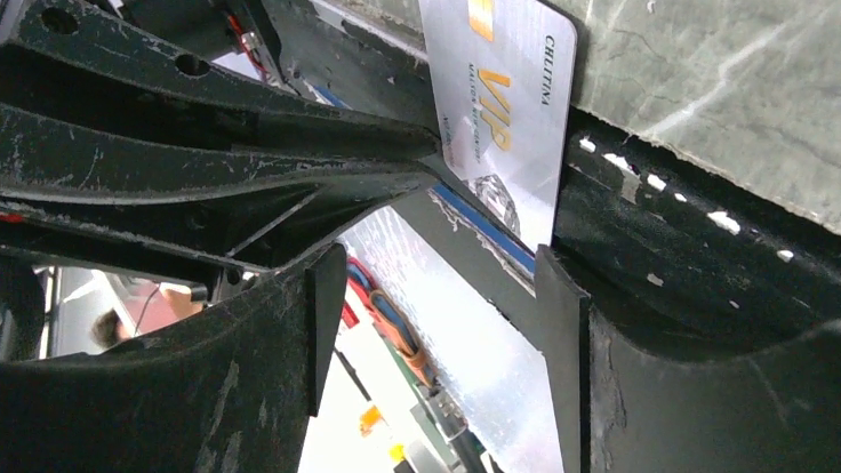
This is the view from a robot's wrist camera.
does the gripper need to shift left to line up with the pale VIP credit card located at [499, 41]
no
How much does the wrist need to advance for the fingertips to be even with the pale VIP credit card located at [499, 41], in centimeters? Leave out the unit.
1.7
